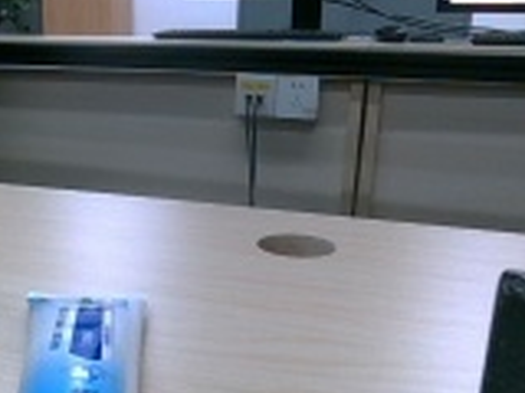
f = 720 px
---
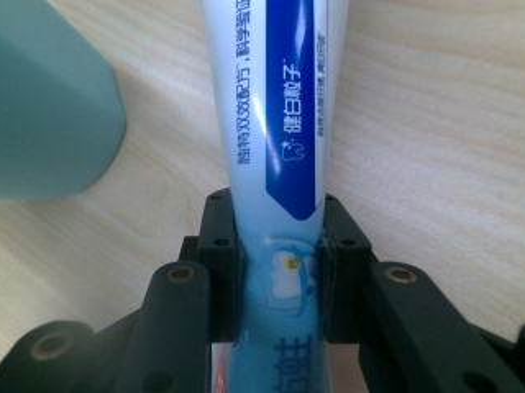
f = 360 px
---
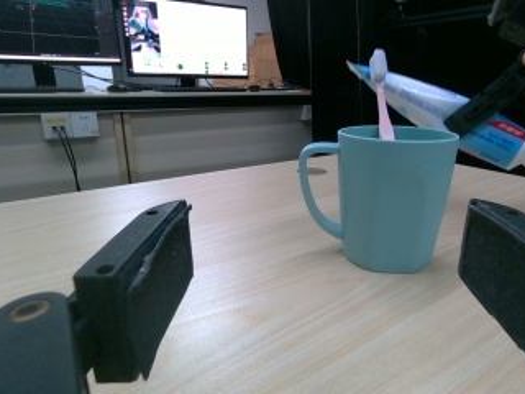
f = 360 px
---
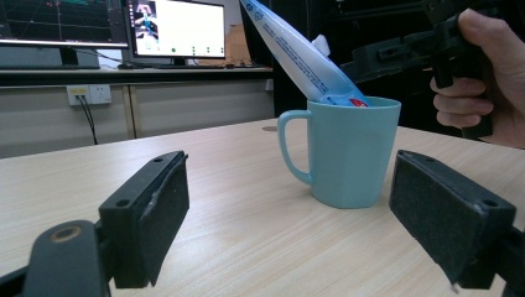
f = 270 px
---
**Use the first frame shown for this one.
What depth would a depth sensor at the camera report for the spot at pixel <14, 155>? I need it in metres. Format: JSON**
{"answer_m": 1.62}

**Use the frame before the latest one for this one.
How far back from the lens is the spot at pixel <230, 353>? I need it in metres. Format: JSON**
{"answer_m": 0.19}

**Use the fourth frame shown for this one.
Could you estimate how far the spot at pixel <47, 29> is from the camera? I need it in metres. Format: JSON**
{"answer_m": 1.34}

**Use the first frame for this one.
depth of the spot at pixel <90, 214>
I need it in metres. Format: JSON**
{"answer_m": 0.51}

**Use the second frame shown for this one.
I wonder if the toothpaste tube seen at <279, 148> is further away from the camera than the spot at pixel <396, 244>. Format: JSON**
{"answer": false}

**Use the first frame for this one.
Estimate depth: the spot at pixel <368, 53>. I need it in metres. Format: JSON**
{"answer_m": 1.18}

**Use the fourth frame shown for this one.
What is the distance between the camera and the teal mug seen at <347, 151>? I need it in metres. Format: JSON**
{"answer_m": 0.24}

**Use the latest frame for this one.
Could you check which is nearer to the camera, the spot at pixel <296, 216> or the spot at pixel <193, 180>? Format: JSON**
{"answer": "spot at pixel <296, 216>"}

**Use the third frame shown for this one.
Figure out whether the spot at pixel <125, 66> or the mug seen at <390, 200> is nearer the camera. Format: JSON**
{"answer": "mug seen at <390, 200>"}

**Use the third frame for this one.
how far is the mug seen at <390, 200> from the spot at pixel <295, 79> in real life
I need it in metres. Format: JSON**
{"answer_m": 2.01}

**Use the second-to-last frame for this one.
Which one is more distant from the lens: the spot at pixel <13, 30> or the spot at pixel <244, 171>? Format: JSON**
{"answer": "spot at pixel <13, 30>"}

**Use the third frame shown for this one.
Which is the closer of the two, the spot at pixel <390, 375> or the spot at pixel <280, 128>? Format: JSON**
{"answer": "spot at pixel <390, 375>"}

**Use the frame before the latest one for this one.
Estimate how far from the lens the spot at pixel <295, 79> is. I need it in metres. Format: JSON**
{"answer_m": 2.11}

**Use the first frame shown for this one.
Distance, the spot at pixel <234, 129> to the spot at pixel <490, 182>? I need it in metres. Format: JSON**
{"answer_m": 0.51}

